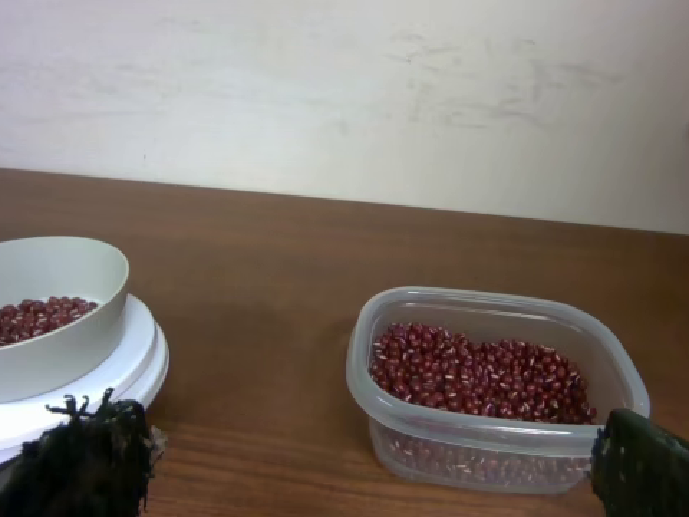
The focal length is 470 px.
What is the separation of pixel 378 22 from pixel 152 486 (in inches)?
19.33

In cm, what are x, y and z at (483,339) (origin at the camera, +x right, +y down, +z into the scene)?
(9.5, 5.5, 31.2)

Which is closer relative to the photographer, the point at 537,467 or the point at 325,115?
the point at 537,467

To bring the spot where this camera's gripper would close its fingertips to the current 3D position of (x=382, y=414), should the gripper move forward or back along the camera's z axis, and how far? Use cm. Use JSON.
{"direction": "forward", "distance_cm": 13.2}

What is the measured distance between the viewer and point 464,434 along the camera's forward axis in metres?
0.217

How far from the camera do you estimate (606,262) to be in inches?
20.21

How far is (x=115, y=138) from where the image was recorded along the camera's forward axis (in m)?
0.633

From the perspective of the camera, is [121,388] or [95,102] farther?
[95,102]

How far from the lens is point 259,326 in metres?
0.393

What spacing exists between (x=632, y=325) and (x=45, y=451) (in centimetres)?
46.2

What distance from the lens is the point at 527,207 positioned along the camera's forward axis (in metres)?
0.602

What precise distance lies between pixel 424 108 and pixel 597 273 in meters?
0.277

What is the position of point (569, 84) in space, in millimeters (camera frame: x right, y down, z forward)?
(263, -204, 522)

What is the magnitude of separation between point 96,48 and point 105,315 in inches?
17.72

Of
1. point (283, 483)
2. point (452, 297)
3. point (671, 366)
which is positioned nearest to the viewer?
point (283, 483)

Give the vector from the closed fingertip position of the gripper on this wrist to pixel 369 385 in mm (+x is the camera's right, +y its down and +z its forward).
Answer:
(6, 30, 142)

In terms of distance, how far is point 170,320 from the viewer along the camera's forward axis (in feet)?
1.297

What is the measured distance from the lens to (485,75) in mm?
531

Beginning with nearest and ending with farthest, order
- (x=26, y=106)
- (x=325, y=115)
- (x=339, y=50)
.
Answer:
(x=339, y=50), (x=325, y=115), (x=26, y=106)

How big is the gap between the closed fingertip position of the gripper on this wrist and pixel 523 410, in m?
0.194

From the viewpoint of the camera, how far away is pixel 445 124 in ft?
1.855

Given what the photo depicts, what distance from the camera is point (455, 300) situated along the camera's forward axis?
30.8cm

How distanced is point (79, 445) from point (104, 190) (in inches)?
24.32

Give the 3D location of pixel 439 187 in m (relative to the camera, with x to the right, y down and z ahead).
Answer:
(0.126, -0.094, 0.605)

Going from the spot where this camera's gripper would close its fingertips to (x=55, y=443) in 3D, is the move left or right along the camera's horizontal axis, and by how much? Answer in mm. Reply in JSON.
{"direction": "left", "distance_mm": 51}

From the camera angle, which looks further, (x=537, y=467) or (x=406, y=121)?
(x=406, y=121)

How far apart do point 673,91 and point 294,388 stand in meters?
0.536
